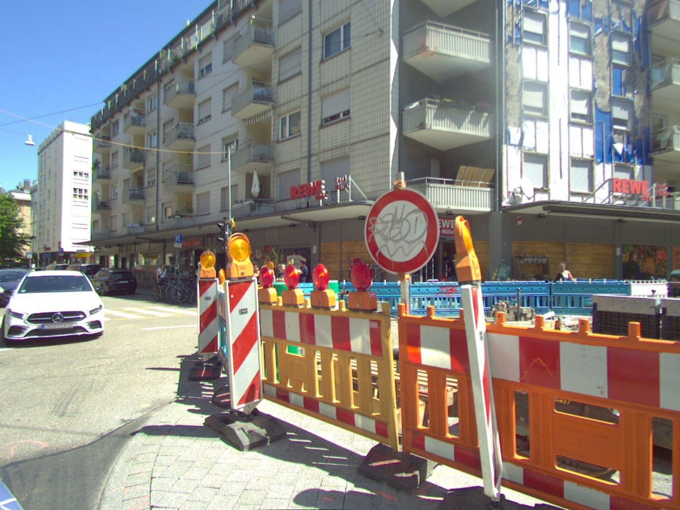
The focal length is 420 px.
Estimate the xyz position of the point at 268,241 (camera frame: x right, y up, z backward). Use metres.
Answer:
(-3.53, 0.67, -20.61)

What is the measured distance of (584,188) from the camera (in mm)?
18176

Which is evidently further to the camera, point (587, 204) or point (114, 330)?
point (587, 204)

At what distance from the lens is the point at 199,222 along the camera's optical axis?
2450 centimetres

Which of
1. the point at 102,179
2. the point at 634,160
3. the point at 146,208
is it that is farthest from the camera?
the point at 102,179

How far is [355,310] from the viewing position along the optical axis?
22.2 feet

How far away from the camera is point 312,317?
13666mm

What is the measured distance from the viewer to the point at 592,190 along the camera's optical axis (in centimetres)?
1818

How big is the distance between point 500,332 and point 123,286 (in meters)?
20.3

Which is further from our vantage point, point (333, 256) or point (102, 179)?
point (102, 179)

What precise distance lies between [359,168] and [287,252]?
550 centimetres

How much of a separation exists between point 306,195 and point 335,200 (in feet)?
4.97

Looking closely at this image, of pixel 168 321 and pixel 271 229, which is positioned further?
pixel 271 229

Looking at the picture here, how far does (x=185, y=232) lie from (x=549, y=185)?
17.8m

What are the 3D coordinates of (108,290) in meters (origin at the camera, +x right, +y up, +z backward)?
(-12.76, -1.93, -22.49)

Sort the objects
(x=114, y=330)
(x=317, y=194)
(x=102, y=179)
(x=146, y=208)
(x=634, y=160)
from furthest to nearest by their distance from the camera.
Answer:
(x=102, y=179), (x=146, y=208), (x=634, y=160), (x=317, y=194), (x=114, y=330)

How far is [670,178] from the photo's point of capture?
72.8 ft

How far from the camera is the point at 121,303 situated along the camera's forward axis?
20.2m

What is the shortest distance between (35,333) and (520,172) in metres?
16.2

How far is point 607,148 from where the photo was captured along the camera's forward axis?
18641 mm

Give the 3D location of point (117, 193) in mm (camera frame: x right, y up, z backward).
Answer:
(-17311, 4684, -31742)

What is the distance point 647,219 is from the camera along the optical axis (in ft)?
55.0

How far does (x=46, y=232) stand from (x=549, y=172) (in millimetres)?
56789
